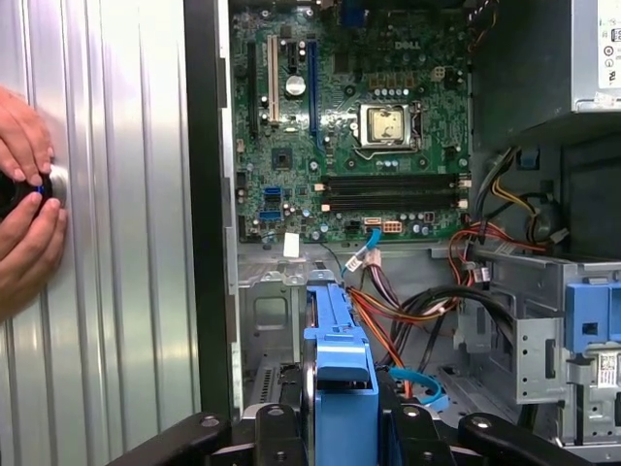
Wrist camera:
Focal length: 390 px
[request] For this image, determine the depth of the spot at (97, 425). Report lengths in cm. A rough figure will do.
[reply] Roughly 42 cm from the viewpoint.
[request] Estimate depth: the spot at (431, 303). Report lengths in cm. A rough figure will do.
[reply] Depth: 37 cm.
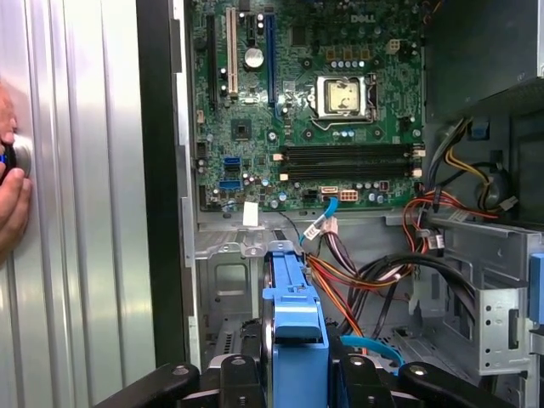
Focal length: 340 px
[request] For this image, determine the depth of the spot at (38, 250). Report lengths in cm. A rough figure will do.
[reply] Roughly 37 cm from the viewpoint.
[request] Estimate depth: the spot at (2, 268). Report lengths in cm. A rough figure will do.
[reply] Depth: 37 cm.
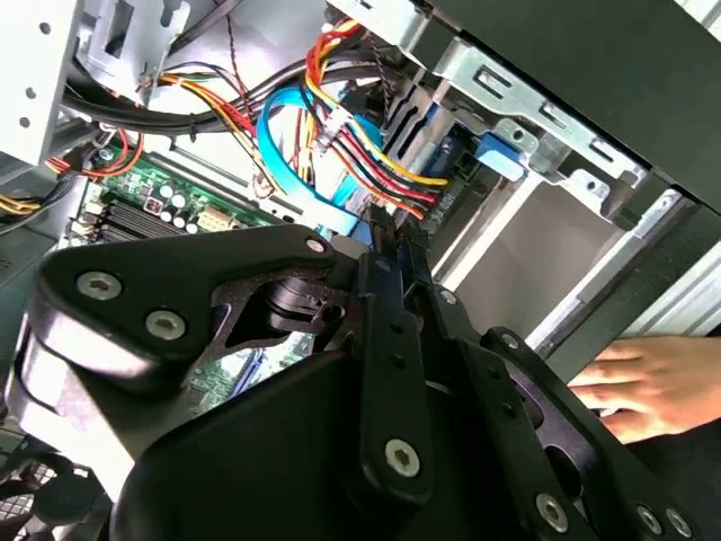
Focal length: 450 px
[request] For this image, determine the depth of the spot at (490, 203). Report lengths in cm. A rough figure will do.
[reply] Roughly 18 cm from the viewpoint.
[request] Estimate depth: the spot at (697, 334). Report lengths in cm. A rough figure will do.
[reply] Depth: 41 cm.
